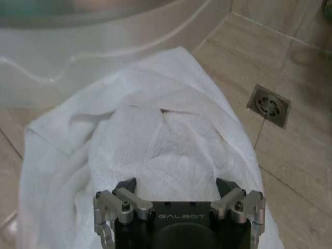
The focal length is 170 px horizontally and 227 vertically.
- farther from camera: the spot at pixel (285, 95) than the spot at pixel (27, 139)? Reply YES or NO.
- YES
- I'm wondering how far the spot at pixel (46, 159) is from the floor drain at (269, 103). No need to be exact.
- around 560 mm
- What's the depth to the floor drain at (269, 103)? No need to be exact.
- around 486 mm
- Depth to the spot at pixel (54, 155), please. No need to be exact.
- around 317 mm
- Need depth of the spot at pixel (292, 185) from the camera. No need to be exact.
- around 361 mm
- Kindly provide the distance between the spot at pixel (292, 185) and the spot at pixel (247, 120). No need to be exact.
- around 151 mm
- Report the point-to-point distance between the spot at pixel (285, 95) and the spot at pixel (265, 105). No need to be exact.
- around 83 mm
